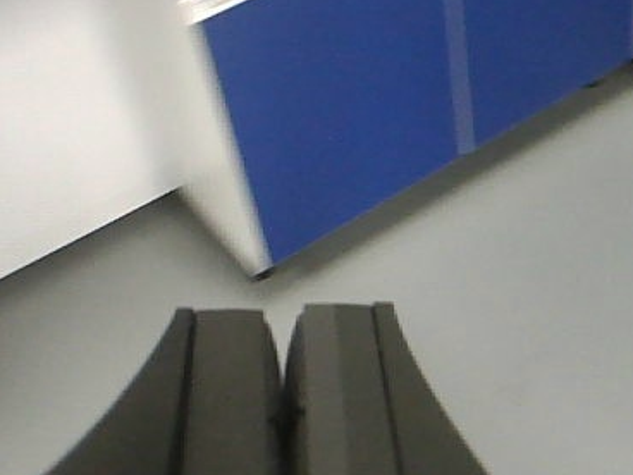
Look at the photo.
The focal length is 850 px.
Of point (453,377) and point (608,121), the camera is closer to point (453,377).
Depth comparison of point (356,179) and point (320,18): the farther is point (356,179).
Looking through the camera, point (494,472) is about 1.08 meters away.
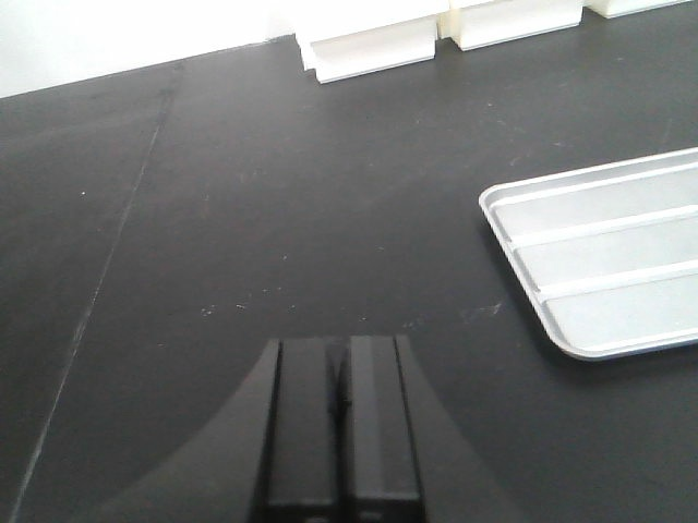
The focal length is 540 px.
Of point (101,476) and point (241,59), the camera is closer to point (101,476).
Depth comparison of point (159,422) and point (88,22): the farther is point (88,22).
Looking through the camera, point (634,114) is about 0.41 meters away.
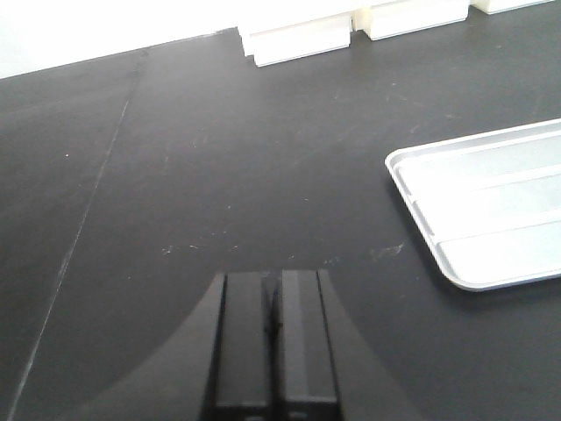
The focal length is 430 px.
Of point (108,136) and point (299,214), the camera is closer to point (299,214).
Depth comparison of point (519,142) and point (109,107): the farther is point (109,107).
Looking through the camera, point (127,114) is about 0.55 meters away.
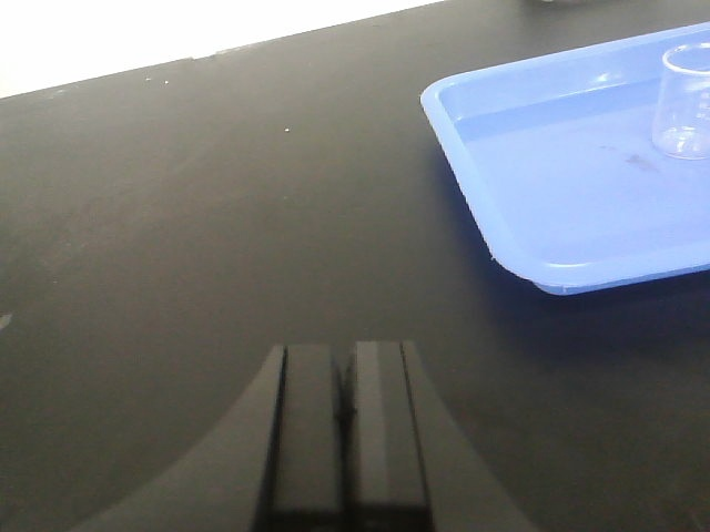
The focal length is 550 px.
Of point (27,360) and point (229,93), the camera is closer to point (27,360).
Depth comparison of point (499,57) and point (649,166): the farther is point (499,57).
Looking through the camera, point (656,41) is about 0.43 meters away.
